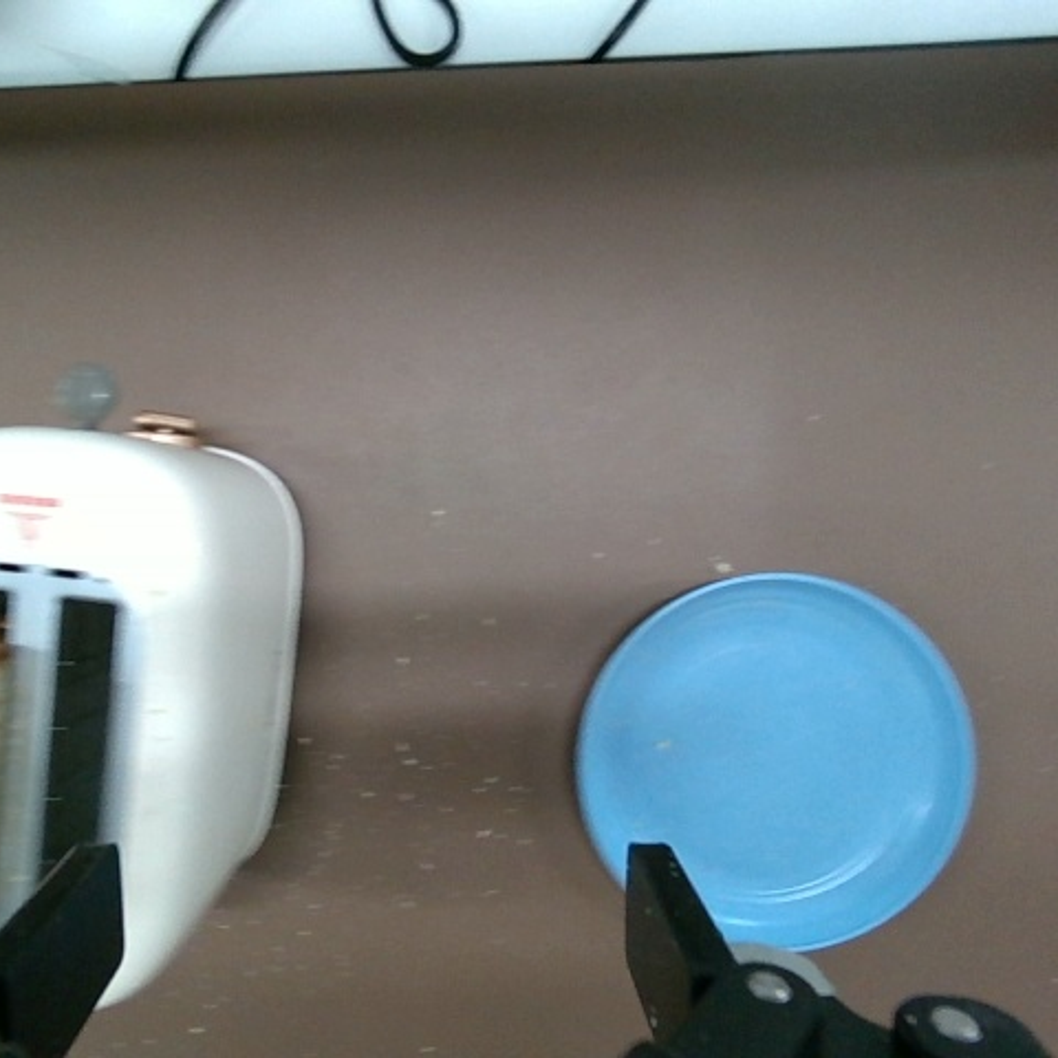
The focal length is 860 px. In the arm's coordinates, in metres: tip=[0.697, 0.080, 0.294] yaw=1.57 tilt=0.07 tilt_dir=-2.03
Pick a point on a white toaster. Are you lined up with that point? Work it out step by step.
White toaster: pixel (137, 560)
Going straight down, the gripper lands at: (445, 619)
Gap right in the image ≈ -0.103 m
Gap up in the image ≈ 0.048 m
Image right, in the arm's axes = (cos(yaw), sin(yaw)) = (cos(1.57), sin(1.57)) = (0.001, 1.000)
Image up, in the arm's axes = (-sin(yaw), cos(yaw)) = (-1.000, 0.001)
Move = gap right × image right + gap up × image up = -0.103 × (0.001, 1.000) + 0.048 × (-1.000, 0.001) = (-0.048, -0.103) m
Goal = tip + move = (0.697, 0.080) + (-0.048, -0.103) = (0.649, -0.023) m
Length of the move = √((-0.048)² + (-0.103)²) = 0.114 m
Lined up (within 0.02 m)? 0.114 ≥ 0.02, so no
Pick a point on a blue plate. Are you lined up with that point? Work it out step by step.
Blue plate: pixel (779, 726)
Going straight down, the gripper lands at: (445, 619)
Gap right in the image ≈ 0.176 m
Gap up in the image ≈ -0.059 m
Image right, in the arm's axes = (cos(yaw), sin(yaw)) = (cos(1.57), sin(1.57)) = (0.001, 1.000)
Image up, in the arm's axes = (-sin(yaw), cos(yaw)) = (-1.000, 0.001)
Move = gap right × image right + gap up × image up = 0.176 × (0.001, 1.000) + (-0.059) × (-1.000, 0.001) = (0.059, 0.176) m
Goal = tip + move = (0.697, 0.080) + (0.059, 0.176) = (0.756, 0.256) m
Length of the move = √(0.059² + 0.176²) = 0.186 m
Lined up (within 0.02 m)? 0.186 ≥ 0.02, so no
